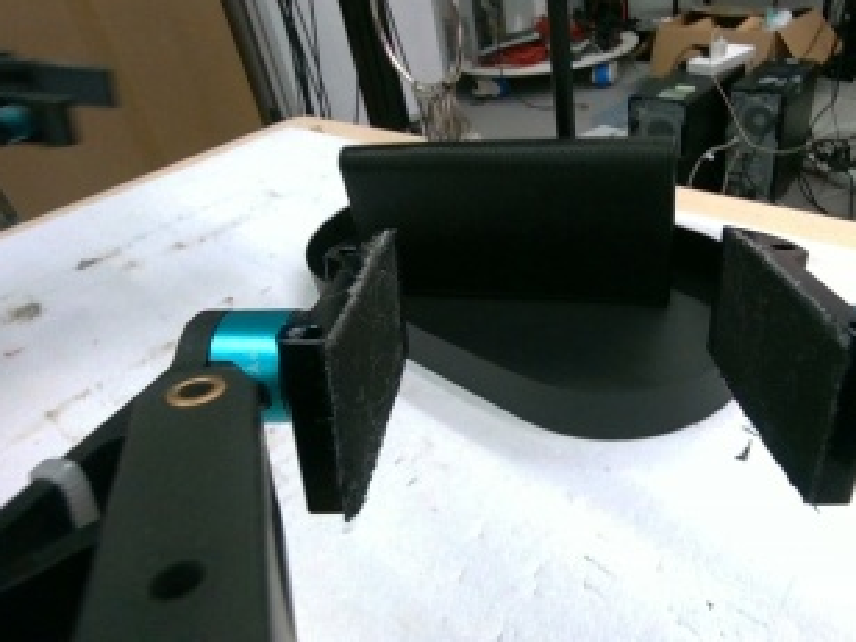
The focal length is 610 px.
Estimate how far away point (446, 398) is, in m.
0.31
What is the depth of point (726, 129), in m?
1.69
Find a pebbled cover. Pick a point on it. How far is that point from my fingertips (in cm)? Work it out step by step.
Where the fingertips would meet: at (559, 343), depth ~ 11.2 cm
Pebbled cover: at (529, 218), depth ~ 33.6 cm
Ahead = object depth - fingertip depth = 33.6 - 11.2 = 22.4 cm
Right of the fingertips ~ 0.1 cm
Down from the fingertips ~ -5.6 cm
Total distance = sqrt(ahead**2 + right**2 + down**2) = sqrt(22.4**2 + 0.1**2 + (-5.6)**2) = 23.1 cm
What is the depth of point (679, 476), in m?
0.25
